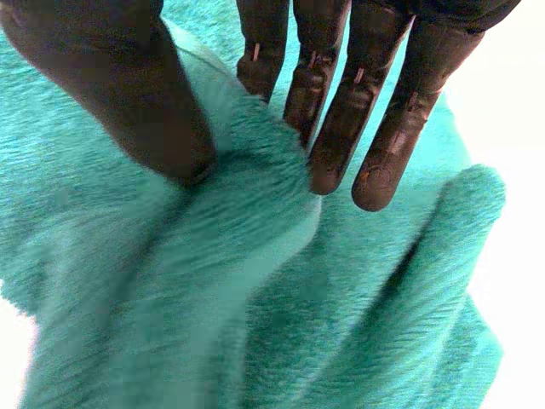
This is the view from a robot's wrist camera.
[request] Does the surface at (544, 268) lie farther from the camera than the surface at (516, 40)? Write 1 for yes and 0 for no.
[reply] 0
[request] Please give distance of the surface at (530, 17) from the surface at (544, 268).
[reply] About 16.0 inches
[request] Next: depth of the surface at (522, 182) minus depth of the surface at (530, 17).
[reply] About -5.9 inches
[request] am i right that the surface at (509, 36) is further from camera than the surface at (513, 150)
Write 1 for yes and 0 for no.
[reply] 1
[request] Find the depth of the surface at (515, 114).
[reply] About 15.6 inches
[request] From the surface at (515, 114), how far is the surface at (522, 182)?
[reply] About 4.7 inches
